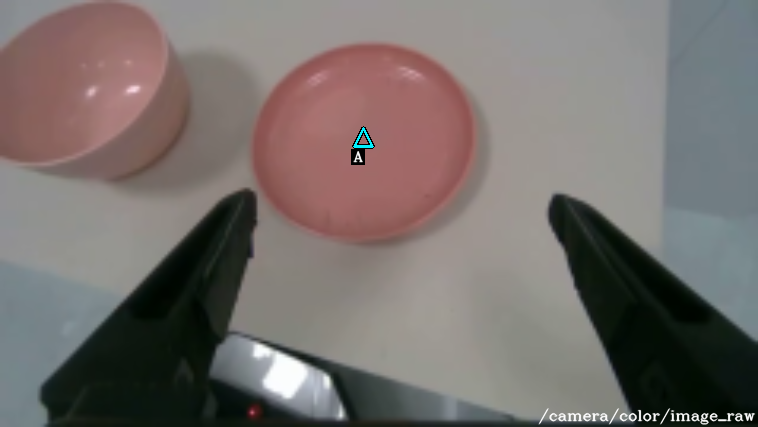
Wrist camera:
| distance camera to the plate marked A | 32 cm |
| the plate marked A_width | 18 cm |
